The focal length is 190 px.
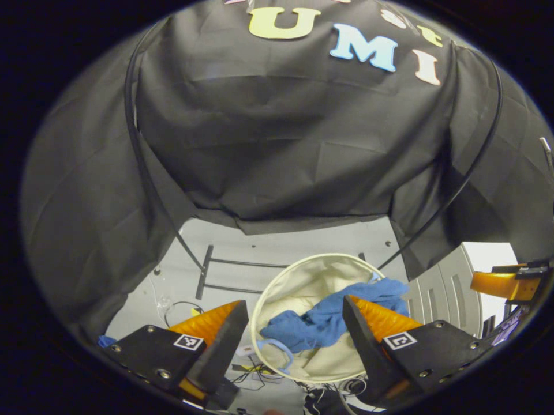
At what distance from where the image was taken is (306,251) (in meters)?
1.006

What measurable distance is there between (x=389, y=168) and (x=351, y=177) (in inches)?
10.83

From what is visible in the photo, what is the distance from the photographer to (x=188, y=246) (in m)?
0.955

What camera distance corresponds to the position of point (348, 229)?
3.810ft

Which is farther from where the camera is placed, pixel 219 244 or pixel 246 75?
pixel 219 244

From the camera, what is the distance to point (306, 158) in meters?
0.937

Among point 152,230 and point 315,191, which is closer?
point 152,230

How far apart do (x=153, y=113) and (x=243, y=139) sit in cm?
55.0

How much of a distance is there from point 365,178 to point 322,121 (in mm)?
489

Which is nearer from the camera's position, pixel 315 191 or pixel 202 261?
pixel 202 261

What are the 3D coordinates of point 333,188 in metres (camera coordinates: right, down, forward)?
(0.339, -0.129, 1.062)

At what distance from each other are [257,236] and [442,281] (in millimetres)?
959

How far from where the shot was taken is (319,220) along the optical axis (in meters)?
1.196

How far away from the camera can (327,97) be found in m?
0.712

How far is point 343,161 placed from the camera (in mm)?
944

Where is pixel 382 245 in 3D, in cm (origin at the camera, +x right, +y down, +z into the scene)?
(70.5, 28.8, 106.5)

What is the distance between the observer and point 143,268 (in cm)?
73.5

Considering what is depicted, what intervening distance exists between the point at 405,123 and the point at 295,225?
998mm

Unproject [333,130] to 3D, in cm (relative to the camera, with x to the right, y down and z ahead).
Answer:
(27.8, -44.9, 83.2)

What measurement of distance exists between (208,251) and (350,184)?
93.7cm

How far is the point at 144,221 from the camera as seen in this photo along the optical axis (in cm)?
75.2
